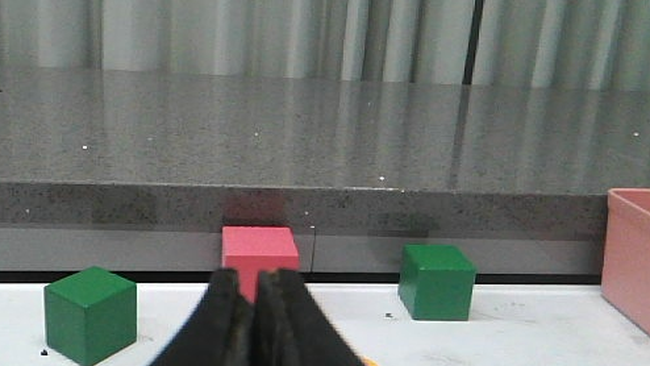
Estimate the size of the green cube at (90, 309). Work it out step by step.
Real span: about 7.2 cm
Edges: (90, 267), (90, 365)
Span in the image = 365 - 267 = 98 px
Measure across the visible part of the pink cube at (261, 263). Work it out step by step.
Real span: about 6.1 cm
Edges: (223, 263), (299, 263)
Span in the image = 299 - 223 = 76 px
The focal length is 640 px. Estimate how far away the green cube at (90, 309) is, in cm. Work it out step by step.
Depth = focal length * real span / span in the image = 640 * 7.2 / 98 = 47.0 cm
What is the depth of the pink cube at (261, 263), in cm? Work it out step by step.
Depth = focal length * real span / span in the image = 640 * 6.1 / 76 = 51.4 cm
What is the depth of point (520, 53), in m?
1.232
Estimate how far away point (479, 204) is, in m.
0.591
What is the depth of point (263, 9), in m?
1.182
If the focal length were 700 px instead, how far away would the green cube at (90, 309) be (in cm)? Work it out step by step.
Depth = focal length * real span / span in the image = 700 * 7.2 / 98 = 51.4 cm
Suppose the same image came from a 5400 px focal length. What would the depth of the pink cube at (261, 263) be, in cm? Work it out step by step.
Depth = focal length * real span / span in the image = 5400 * 6.1 / 76 = 433.4 cm
